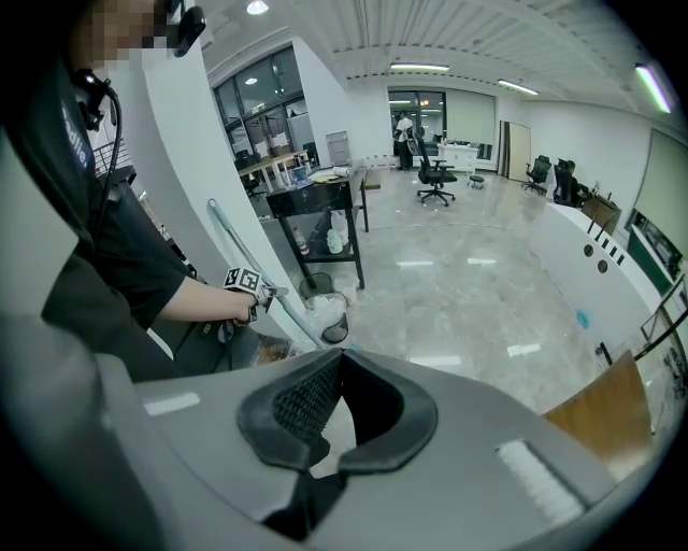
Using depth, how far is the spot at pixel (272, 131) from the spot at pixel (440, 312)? 270.6 in
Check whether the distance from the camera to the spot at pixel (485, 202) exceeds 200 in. no
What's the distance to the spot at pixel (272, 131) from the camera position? 172.5 in
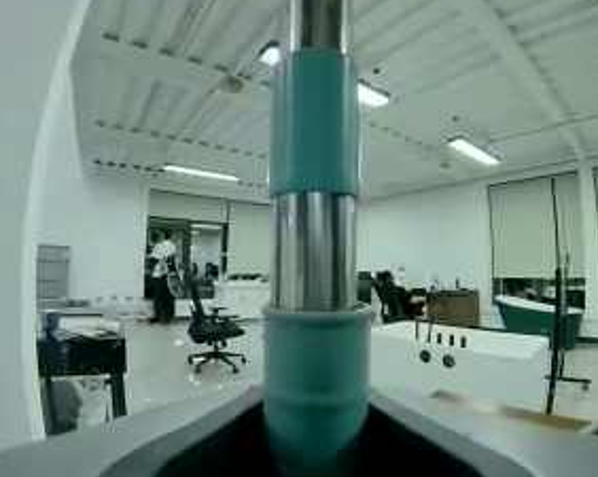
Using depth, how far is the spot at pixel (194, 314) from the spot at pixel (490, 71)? 150.7 in
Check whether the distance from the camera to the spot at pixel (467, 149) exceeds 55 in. yes
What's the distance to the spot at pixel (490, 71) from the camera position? 94.0 in
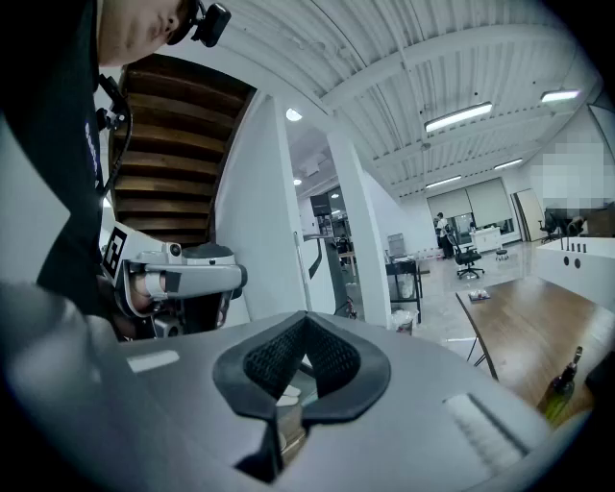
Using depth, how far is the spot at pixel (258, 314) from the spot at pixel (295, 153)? 242.5 in
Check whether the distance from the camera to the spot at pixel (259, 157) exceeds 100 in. no
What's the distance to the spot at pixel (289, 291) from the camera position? 35.3 in
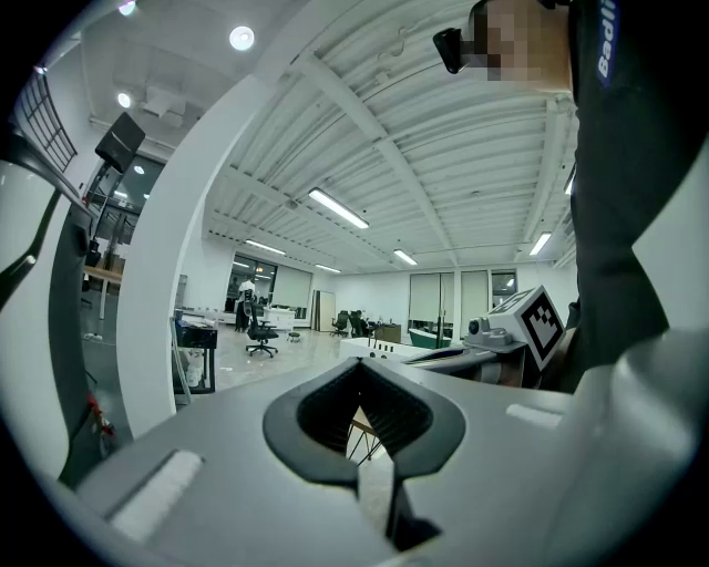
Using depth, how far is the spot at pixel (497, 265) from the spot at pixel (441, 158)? 166.9 in
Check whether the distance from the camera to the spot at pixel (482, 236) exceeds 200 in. no
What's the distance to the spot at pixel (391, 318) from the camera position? 209.7 in
